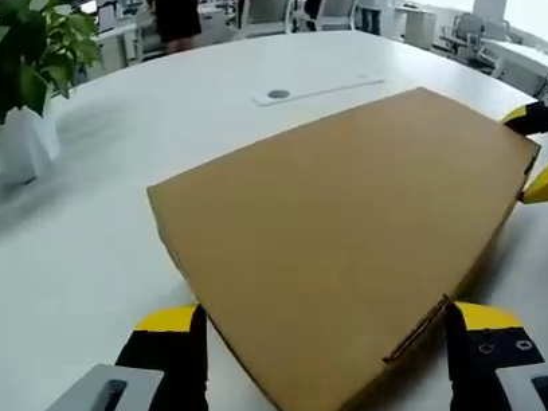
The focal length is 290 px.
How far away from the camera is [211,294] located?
11.0 cm

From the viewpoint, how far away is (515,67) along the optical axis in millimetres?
1610

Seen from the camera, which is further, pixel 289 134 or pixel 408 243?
pixel 289 134

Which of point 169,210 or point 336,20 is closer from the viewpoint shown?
point 169,210

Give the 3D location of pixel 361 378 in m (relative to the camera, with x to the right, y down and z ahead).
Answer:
(0.027, 0.060, 0.081)

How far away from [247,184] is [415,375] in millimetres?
166

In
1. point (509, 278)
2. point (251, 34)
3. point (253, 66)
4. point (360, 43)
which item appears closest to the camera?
point (509, 278)

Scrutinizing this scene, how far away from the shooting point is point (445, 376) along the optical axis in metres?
0.143

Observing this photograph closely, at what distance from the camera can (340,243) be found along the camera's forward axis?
0.123 metres

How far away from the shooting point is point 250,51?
2.512ft

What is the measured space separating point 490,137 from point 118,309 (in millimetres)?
352

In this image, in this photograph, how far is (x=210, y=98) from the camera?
1.635 feet

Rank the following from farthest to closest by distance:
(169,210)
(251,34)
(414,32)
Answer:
(414,32)
(251,34)
(169,210)

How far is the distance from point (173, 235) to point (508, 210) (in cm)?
19.3

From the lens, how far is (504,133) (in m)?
0.192

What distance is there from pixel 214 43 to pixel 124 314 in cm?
310.1

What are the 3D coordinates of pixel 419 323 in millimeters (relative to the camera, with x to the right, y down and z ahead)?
(54, 47, 92)

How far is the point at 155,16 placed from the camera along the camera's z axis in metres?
2.084

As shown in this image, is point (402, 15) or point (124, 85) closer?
point (124, 85)

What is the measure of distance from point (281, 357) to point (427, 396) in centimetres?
13.0

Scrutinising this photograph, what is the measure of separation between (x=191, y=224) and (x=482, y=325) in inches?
5.25

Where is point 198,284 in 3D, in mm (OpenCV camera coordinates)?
(-33, 33, 114)

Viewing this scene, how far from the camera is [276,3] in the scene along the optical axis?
212.0cm
